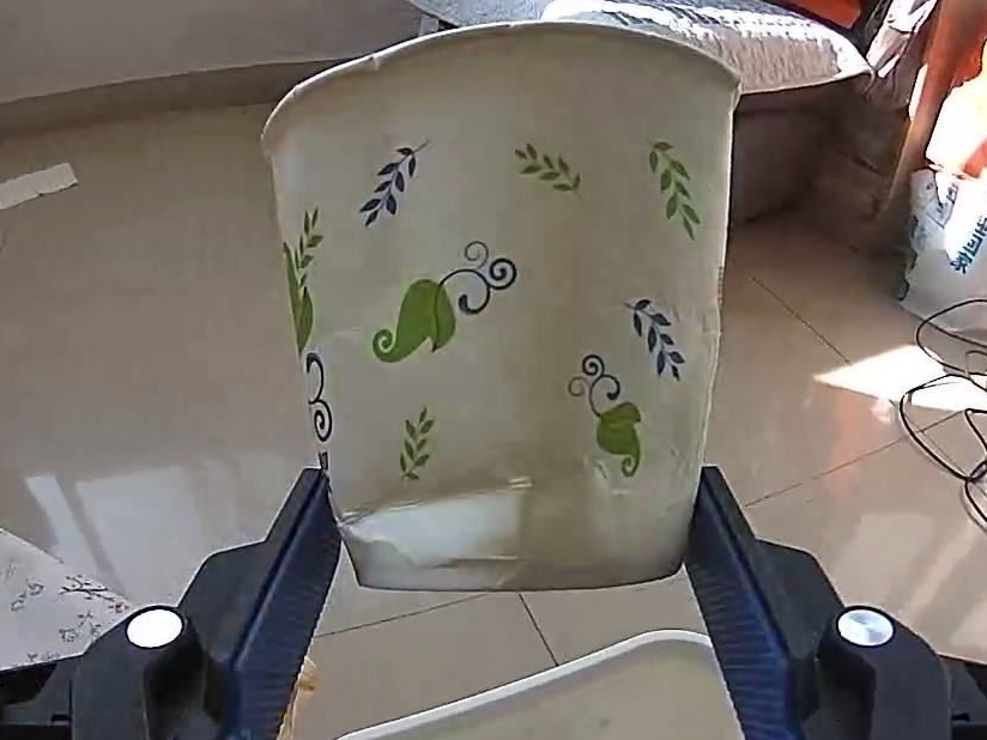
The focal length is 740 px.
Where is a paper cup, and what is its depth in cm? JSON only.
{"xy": [504, 205], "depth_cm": 9.6}
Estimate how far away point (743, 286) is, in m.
1.109
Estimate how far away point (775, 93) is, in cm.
108.1
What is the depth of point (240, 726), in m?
0.066
